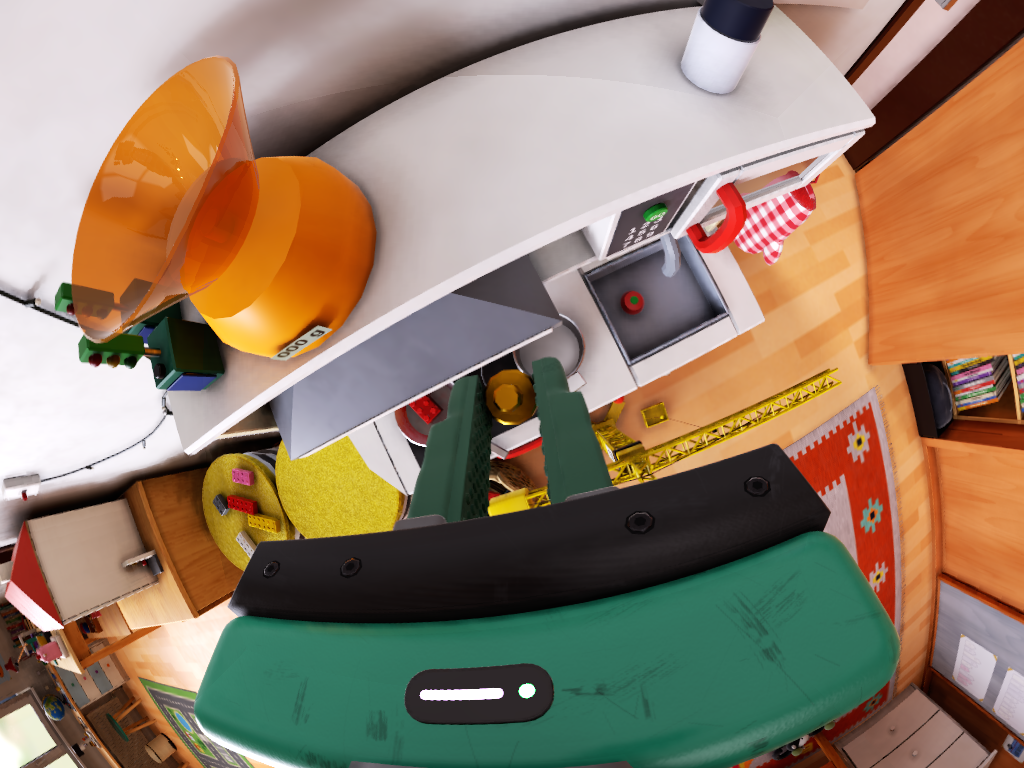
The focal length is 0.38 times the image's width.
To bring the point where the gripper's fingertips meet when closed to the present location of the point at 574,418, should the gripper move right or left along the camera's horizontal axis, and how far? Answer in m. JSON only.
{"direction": "right", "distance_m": 0.017}

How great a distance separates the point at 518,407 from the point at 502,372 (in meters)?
0.01

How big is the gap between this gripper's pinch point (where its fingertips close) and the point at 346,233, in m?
0.13

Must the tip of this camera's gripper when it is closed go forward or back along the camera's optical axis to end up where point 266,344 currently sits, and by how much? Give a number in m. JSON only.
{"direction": "forward", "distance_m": 0.044}

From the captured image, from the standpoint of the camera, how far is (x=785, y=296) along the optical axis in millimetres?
1083

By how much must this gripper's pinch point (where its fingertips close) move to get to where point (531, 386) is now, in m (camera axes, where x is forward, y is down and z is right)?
(-0.009, -0.001, 0.007)

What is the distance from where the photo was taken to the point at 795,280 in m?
1.08

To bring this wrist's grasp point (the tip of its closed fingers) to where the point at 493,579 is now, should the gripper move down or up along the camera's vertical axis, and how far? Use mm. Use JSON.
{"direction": "down", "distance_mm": 27}

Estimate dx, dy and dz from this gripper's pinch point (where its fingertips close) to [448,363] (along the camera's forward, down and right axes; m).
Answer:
(0.175, -0.019, -0.053)

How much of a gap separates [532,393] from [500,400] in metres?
0.02

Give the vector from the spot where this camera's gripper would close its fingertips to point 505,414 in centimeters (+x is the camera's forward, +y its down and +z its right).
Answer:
(-0.8, 0.9, -0.2)

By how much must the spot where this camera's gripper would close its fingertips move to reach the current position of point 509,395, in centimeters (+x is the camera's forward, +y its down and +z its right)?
(-2.0, 0.2, -0.1)

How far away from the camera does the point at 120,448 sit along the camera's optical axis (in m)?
0.50

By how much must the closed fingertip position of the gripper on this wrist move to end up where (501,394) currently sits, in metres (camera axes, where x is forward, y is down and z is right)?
(-0.020, 0.001, -0.003)

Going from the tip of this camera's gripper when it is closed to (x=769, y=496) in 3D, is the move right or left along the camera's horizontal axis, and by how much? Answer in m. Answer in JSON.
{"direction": "right", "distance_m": 0.041}

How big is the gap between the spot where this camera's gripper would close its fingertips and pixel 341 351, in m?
0.14

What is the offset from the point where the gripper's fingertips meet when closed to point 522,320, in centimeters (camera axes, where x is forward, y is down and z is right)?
(16.5, -5.4, 0.9)

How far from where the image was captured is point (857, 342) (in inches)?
41.01

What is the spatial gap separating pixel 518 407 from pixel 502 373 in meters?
0.01

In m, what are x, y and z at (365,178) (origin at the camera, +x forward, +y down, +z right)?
(0.226, -0.138, -0.098)
